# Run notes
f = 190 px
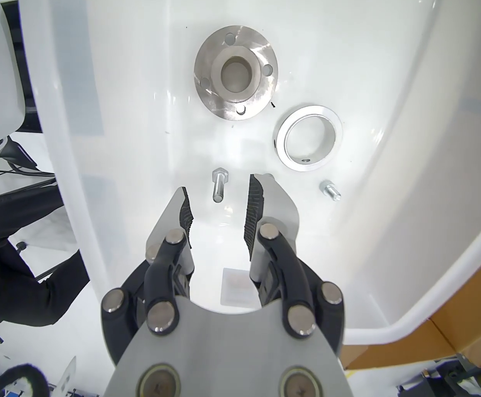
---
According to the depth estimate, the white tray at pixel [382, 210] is 187 mm from the camera.
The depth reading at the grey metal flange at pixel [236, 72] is 107 mm.
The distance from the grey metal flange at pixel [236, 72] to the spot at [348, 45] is 81 mm.
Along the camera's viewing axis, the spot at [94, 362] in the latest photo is 1416 mm out.
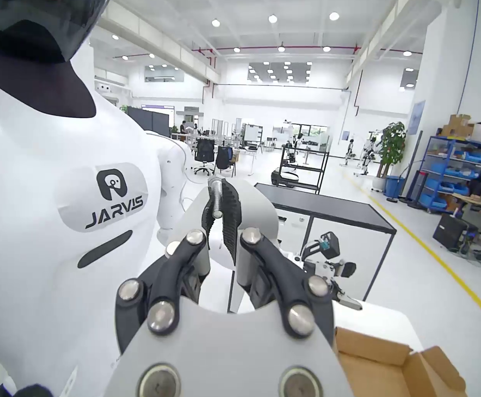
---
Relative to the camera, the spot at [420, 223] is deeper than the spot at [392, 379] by 2700 mm.
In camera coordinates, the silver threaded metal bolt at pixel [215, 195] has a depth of 122 mm.
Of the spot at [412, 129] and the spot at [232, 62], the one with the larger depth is the spot at [232, 62].
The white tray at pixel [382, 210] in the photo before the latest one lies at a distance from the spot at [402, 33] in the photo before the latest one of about 148 mm.
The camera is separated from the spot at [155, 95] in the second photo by 5963 mm.
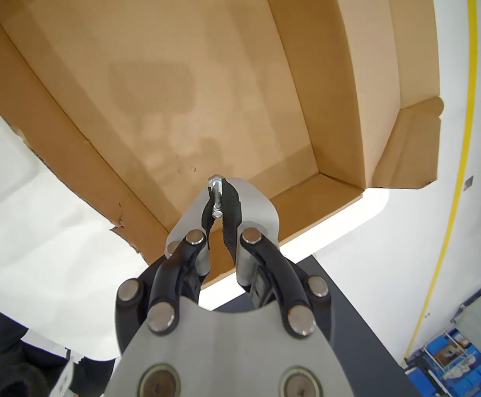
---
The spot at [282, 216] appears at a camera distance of 211 mm.
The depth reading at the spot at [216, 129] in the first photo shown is 144 mm.
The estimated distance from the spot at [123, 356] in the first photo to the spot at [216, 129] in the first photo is 137 mm.
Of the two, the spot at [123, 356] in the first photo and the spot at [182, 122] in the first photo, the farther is the spot at [182, 122] in the first photo.
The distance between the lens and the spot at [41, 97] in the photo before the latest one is 159 mm.
